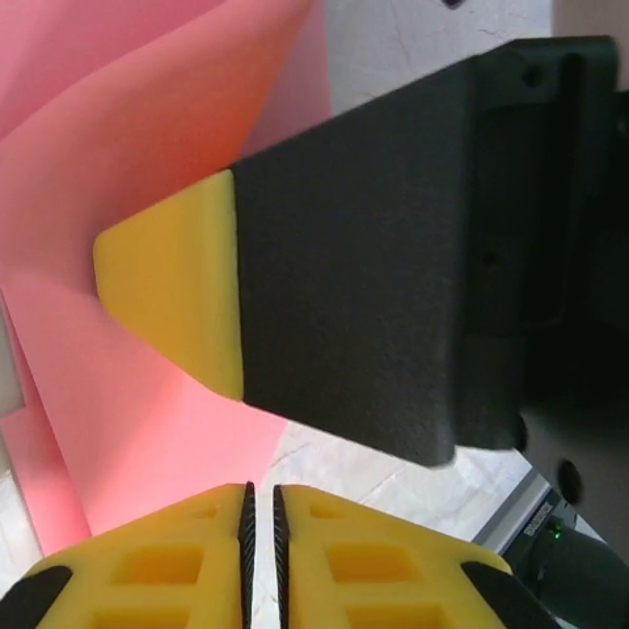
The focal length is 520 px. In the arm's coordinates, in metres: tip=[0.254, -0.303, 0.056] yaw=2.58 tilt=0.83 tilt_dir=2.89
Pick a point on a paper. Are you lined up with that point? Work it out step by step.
Paper: at (102, 105)
Spot straight below the gripper: (143, 443)
Gap right in the image ≈ -0.006 m
Gap up in the image ≈ 0.073 m
Image right, in the arm's axes = (cos(yaw), sin(yaw)) = (cos(2.58), sin(2.58)) = (-0.846, 0.533)
Image up, in the arm's axes = (-sin(yaw), cos(yaw)) = (-0.533, -0.846)
Move = gap right * image right + gap up * image up = -0.006 * (-0.846, 0.533) + 0.073 * (-0.533, -0.846) = (-0.034, -0.065) m
Target = tip + move = (0.254, -0.303) + (-0.034, -0.065) = (0.220, -0.368) m
Distance to move = sqrt((-0.034)^2 + (-0.065)^2) = 0.073 m
Lined up (within 0.02 m)? 0.073 >= 0.02, so no
